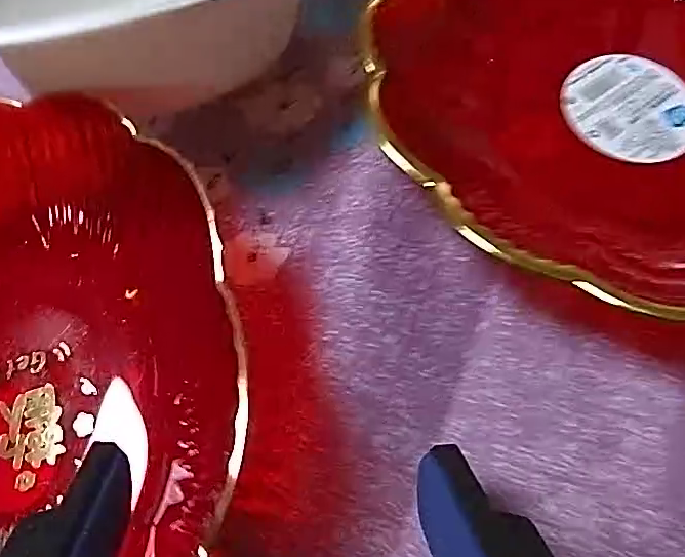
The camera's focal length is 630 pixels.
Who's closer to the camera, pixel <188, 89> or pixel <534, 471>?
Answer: Pixel <534, 471> is nearer the lens.
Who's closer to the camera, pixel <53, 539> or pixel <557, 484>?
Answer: Pixel <53, 539> is nearer the lens.
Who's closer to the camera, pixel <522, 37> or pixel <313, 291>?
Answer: Pixel <313, 291> is nearer the lens.
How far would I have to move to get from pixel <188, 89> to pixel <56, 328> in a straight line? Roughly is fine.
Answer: Approximately 76 millimetres.
